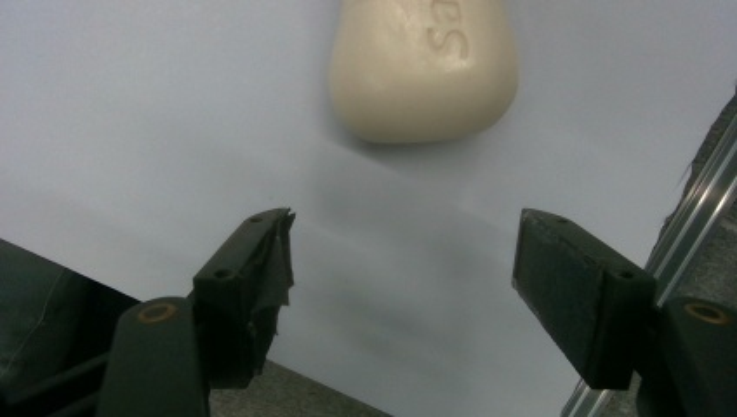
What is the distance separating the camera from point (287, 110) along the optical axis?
5.06 inches

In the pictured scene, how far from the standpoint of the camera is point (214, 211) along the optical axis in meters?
0.137

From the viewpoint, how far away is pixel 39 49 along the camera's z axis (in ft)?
0.399

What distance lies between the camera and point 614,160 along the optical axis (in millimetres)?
133

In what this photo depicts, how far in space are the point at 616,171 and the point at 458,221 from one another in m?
0.059

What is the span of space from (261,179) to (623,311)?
0.111m

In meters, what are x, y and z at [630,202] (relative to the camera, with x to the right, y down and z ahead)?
(0.096, -0.002, 0.137)

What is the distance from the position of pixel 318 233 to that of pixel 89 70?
0.305 feet

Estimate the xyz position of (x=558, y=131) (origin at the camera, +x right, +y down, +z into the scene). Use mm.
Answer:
(66, -27, 130)

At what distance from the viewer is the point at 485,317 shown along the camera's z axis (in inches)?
5.78

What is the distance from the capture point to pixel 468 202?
13.6 centimetres

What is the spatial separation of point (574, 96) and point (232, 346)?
129 mm

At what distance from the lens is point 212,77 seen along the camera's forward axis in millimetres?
125

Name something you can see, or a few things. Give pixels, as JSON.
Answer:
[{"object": "cream soap bar", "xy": [421, 65]}]

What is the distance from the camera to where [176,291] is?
0.144 meters
